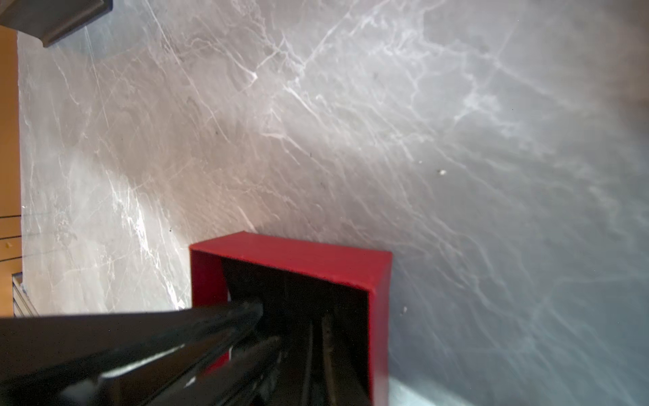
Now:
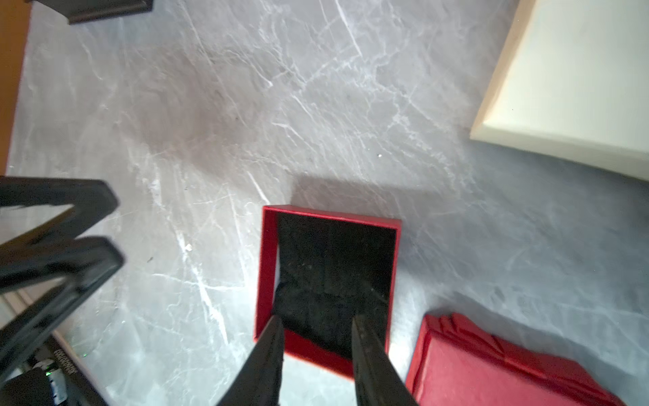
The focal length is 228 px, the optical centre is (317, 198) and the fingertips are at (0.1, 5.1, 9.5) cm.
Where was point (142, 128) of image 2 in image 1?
[120, 156]
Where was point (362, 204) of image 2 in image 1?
[415, 256]
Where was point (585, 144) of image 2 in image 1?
out of view
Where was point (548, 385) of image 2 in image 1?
out of view
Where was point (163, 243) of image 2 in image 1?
[155, 296]
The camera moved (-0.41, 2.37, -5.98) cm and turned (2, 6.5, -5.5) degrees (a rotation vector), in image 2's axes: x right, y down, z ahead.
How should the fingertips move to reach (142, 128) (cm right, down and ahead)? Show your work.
Match in image 1: (120, 156)
Lens distortion: small
Without the rotation = (120, 156) rotated by (-2, -6.5, 5.5) degrees = (77, 138)
Disparity in x = 77 - 142 = -65 px
Pixels from centre = 77 - 317 = -240 px
Depth = (focal length · move right - pixels from centre · move ahead) / disparity = (228 · (-0.41) - (-240) · (-5.98)) / (-65) = (-93.48 - 1435.2) / (-65) = -1528.68 / (-65) = 23.5 cm
Right of the camera ≈ -18.1 cm
Down from the camera ≈ -6.7 cm
From the fingertips = (right, down, depth) - fingertips = (-18.1, -6.7, 23.5) - (0.1, 5.1, 9.5) = (-18.2, -11.8, 14.0) cm
Between the fingers? no
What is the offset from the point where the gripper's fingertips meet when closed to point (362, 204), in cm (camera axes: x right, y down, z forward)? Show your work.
Match in image 1: (415, 256)
Lens distortion: small
Without the rotation = (415, 256) rotated by (-2, -6.5, 5.5) degrees = (380, 270)
Disparity in y = 270 - 204 = 66 px
Pixels from centre = 270 - 198 = 72 px
Depth = (focal length · move down - pixels from centre · move ahead) / disparity = (228 · 2.37 - 72 · (-5.98)) / 66 = (540.36 - (-430.56)) / 66 = 970.92 / 66 = 14.7 cm
Right of the camera = (x - centre x) · depth / focal length = (362 - 317) · 14.7 / 228 = 2.9 cm
Down from the camera = (y - centre y) · depth / focal length = (204 - 198) · 14.7 / 228 = 0.4 cm
From the fingertips = (right, down, depth) - fingertips = (2.9, 0.4, 14.7) - (0.1, 5.1, 9.5) = (2.8, -4.7, 5.2) cm
Between the fingers? no
